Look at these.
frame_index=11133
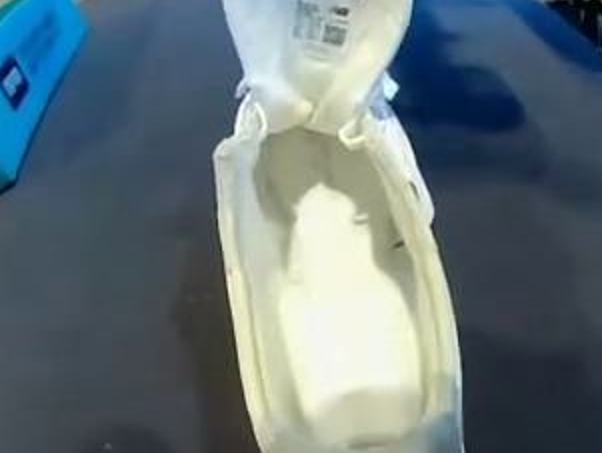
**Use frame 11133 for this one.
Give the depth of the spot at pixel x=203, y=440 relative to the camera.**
about 19.7 cm

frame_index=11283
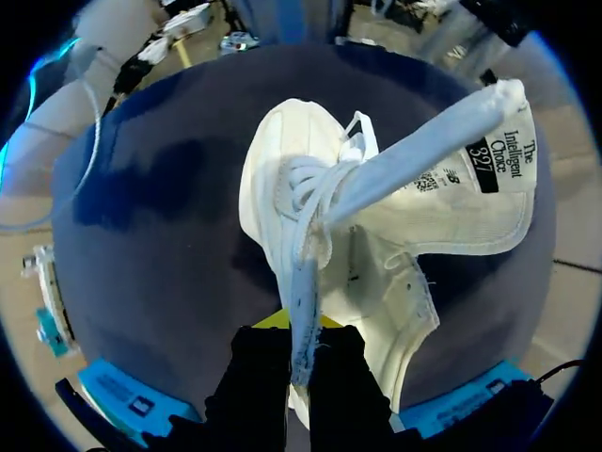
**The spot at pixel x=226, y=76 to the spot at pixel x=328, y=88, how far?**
about 15.5 cm

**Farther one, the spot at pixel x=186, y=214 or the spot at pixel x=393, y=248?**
the spot at pixel x=186, y=214

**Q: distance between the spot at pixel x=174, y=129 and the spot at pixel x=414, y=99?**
about 35.0 cm

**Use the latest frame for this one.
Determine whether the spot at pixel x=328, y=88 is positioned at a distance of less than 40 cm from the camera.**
yes

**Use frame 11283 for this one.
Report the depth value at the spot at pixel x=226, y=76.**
about 21.5 cm

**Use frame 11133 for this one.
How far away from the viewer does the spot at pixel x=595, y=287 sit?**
about 20.6 cm

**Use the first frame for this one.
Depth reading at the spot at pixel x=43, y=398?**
about 23.0 cm

